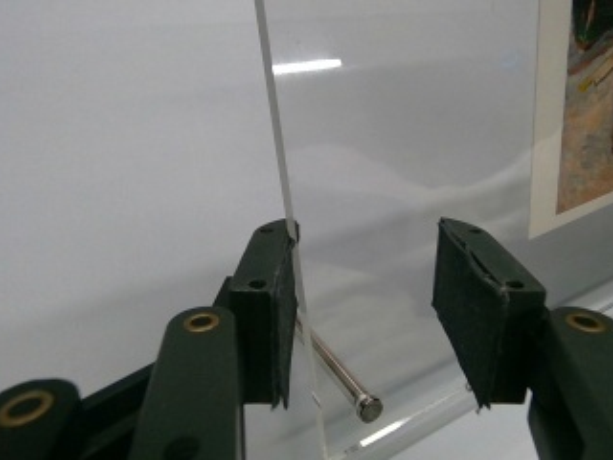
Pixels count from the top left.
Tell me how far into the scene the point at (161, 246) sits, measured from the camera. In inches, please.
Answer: 7.4 in.
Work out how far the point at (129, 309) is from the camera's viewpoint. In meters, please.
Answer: 0.166 m.
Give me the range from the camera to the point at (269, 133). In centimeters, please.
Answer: 24.9 cm.
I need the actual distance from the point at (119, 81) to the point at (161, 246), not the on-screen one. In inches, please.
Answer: 5.3 in.
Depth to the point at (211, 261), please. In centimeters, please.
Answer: 18.6 cm.
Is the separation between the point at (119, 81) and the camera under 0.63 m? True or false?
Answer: True.
